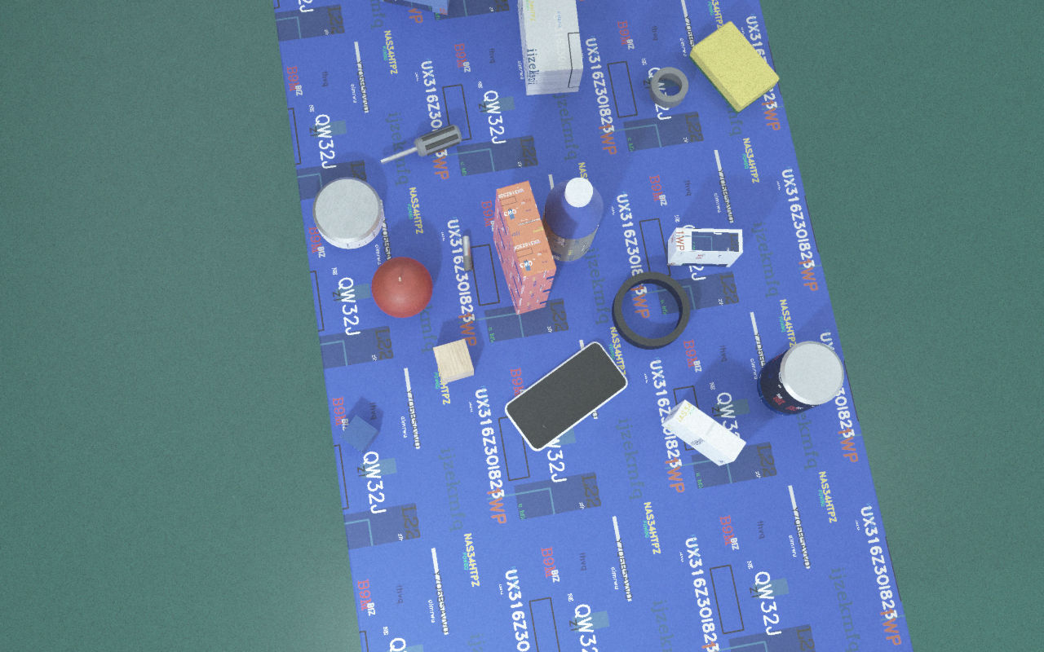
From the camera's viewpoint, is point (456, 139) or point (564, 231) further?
point (456, 139)

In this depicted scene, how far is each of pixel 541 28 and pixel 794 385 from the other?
1.770 feet

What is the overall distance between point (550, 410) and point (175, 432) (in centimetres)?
115.0

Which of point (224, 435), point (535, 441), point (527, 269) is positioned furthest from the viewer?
point (224, 435)

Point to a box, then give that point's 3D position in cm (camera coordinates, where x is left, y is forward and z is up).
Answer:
(704, 247), at (-22.0, 126.5, 9.5)

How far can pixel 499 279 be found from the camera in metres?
1.317

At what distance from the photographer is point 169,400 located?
85.02 inches

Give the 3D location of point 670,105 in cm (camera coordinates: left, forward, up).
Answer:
(-19.4, 136.8, 28.8)

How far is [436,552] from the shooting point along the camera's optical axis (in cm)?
124.4

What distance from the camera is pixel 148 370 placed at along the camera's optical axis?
217.0 cm

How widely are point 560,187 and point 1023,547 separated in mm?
1533

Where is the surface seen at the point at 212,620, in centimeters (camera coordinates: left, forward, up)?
(61.3, 207.4, -58.4)

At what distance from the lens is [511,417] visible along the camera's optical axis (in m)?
1.273

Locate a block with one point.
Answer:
(360, 434)

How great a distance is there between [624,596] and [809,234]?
0.515 meters

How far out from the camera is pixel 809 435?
1294 mm

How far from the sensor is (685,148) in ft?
4.475

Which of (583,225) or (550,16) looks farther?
(550,16)

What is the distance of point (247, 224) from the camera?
7.362ft
